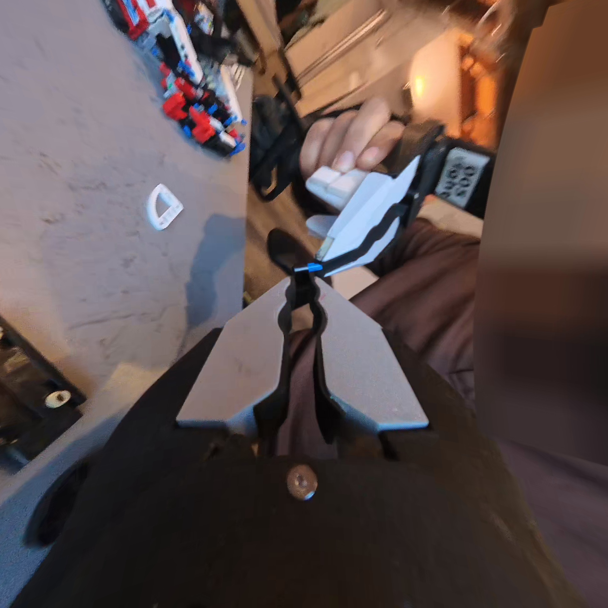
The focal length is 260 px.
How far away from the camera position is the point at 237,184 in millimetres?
337

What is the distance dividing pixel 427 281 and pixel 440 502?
35.4cm

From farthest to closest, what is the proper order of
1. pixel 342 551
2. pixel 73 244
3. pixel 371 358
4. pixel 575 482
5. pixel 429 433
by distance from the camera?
pixel 575 482 → pixel 73 244 → pixel 371 358 → pixel 429 433 → pixel 342 551

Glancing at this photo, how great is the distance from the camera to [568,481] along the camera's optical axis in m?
0.211

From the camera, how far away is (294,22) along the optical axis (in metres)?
3.964

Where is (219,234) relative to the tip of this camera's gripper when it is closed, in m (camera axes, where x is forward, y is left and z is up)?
(0.109, 0.086, 0.056)

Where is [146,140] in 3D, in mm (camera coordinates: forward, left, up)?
(213, 131, 136)

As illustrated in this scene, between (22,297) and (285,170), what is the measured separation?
4.112 feet

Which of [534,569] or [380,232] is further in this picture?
[380,232]

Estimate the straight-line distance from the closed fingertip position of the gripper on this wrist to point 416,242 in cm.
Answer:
32.8

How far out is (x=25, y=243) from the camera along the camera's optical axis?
118 mm

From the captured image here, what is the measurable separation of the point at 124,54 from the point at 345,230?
0.889 feet

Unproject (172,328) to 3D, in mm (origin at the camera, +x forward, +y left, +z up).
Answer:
(172, 89, -17)

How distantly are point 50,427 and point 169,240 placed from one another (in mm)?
138

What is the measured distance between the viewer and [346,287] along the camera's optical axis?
3.564 feet

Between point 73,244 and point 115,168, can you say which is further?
point 115,168

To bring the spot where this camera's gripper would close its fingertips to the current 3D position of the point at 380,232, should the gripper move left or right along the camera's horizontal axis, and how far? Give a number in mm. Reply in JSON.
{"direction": "right", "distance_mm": 54}

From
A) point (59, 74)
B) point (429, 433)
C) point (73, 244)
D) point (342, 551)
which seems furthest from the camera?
point (59, 74)

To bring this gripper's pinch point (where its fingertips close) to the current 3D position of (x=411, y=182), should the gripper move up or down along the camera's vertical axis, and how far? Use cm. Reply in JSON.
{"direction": "up", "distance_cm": 7.6}

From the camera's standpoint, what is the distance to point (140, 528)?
4.4cm

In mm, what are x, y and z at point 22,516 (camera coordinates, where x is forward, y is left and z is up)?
(90, 99, -75)

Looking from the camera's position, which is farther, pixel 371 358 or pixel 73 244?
pixel 73 244

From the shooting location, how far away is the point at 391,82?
4.557 metres

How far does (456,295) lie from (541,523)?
0.728 ft

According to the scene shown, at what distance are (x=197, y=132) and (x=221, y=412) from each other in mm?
298

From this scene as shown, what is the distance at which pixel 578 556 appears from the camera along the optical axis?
190mm

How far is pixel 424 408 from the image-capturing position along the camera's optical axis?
0.068 m
